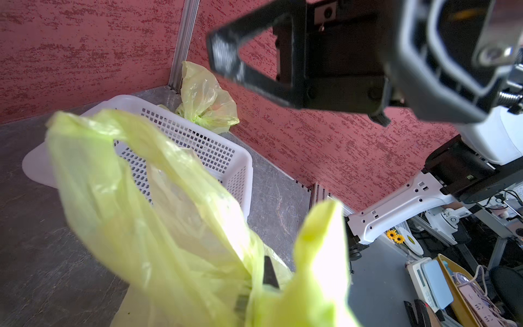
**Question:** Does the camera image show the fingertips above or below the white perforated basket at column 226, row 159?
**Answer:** Below

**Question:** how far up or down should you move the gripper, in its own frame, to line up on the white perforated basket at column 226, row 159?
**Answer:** 0.145 m down

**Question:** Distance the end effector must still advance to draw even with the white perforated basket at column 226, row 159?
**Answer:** Approximately 0.414 m

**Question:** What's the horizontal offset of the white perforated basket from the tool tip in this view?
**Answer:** 0.096 m left

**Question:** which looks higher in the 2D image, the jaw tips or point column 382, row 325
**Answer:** The jaw tips

